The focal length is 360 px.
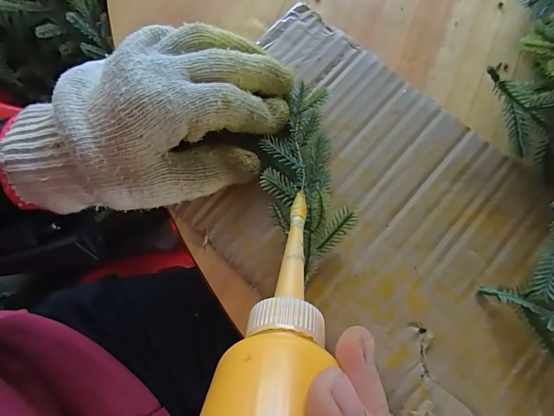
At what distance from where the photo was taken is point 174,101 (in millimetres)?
186

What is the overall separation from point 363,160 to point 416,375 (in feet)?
0.430

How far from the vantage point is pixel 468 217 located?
0.223m

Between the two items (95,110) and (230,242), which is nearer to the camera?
(95,110)

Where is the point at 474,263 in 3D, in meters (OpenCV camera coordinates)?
(0.119, 0.034, 0.216)

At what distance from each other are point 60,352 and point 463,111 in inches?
14.84

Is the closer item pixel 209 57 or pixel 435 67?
pixel 209 57

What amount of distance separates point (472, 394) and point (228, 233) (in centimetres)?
16.8

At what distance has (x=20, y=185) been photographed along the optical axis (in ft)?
0.673

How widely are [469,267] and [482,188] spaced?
52 mm

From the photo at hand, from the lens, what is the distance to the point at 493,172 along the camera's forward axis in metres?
0.229

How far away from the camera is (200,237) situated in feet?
0.742

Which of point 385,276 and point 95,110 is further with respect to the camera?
point 385,276

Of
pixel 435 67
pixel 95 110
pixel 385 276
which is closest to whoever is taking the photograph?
pixel 95 110

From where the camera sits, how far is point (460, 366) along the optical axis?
20.3 centimetres

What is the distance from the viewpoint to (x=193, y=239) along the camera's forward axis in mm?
227

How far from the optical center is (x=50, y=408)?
266mm

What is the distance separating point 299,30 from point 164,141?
0.133m

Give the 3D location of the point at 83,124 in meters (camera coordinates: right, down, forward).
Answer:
(-0.104, -0.044, 0.191)

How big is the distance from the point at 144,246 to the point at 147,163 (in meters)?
0.456

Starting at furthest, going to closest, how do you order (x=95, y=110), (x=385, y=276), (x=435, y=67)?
(x=435, y=67), (x=385, y=276), (x=95, y=110)

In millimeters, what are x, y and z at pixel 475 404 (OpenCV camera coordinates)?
(111, 110, 199)

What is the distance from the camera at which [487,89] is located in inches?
9.85
